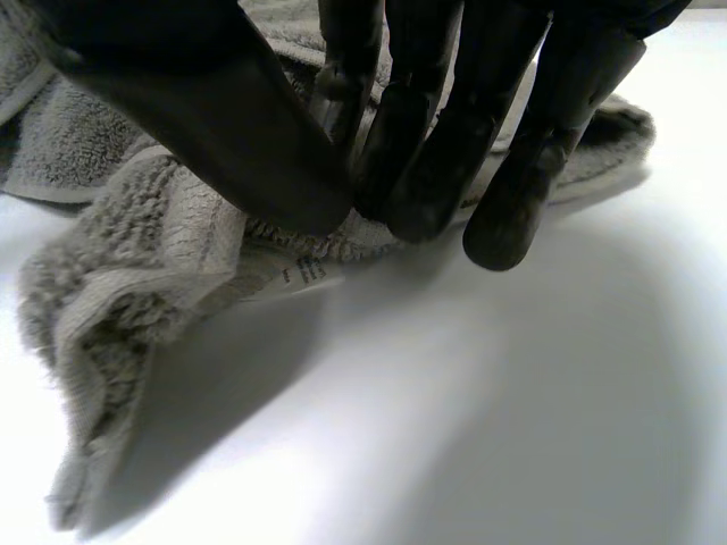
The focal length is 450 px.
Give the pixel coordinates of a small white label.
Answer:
[299,273]

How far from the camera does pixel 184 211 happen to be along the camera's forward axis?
0.403 ft
